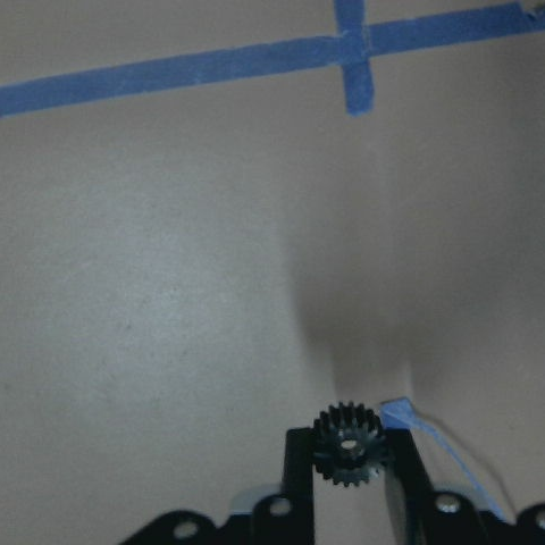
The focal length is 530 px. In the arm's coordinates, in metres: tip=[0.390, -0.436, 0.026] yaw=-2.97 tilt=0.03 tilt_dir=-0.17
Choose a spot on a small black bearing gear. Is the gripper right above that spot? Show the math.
Small black bearing gear: pixel (350, 445)
Spot straight below the gripper: (347, 462)
Error right in the image ~ 0.000 m
Error up in the image ~ 0.008 m
Image right, in the arm's axes = (cos(yaw), sin(yaw)) = (cos(-2.97), sin(-2.97)) = (-0.985, -0.171)
Image up, in the arm's axes = (-sin(yaw), cos(yaw)) = (0.171, -0.985)
Move = error right * image right + error up * image up = 0.000 * (-0.985, -0.171) + 0.008 * (0.171, -0.985) = (0.001, -0.008) m
Target = tip + move = (0.390, -0.436) + (0.001, -0.008) = (0.391, -0.444) m
Length of the move = sqrt(0.001**2 + (-0.008)**2) = 0.008 m
Lined up (within 0.02 m)? 0.008 < 0.02, so yes
